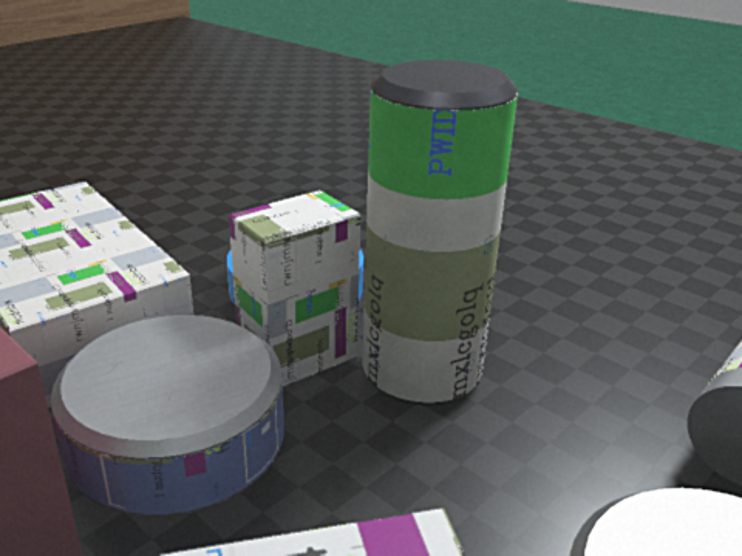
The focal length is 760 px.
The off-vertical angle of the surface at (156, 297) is 0°.
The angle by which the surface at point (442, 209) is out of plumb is 0°.
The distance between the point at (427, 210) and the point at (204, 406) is 10.5 centimetres.
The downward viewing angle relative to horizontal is 30°.
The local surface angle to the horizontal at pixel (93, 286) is 0°.
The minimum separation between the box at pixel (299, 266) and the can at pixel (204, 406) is 0.5 centimetres.
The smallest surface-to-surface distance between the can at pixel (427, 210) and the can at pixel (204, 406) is 4.2 centimetres.
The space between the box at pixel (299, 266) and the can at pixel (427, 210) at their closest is 0.4 centimetres.
